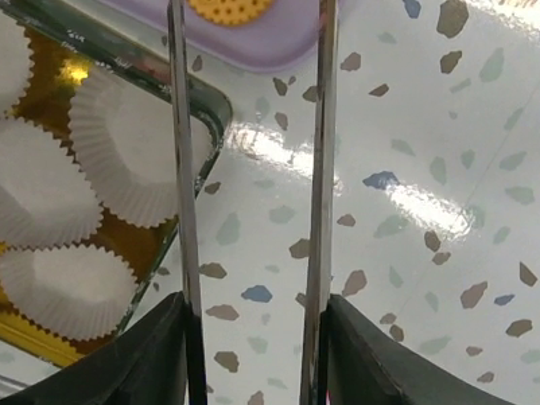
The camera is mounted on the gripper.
Looking at this photo, is point (272, 373) or point (74, 194) farther from where the picture was taken?
My answer is point (272, 373).
Give me the depth of point (528, 363).
About 0.335 meters.
What's the length of the vector from point (528, 363) to point (74, 194)?
approx 0.296 meters
Compute the norm of the vector from point (380, 70) to point (507, 174).
Roughly 0.091 meters.
For this image, determine the depth of point (531, 158).
It's roughly 0.286 meters from the lens.
Let me know the depth of point (265, 104).
Close to 0.284 meters.
is point (507, 174) further away than 0.2 meters from cam
Write 1 for yes and 0 for no.
1
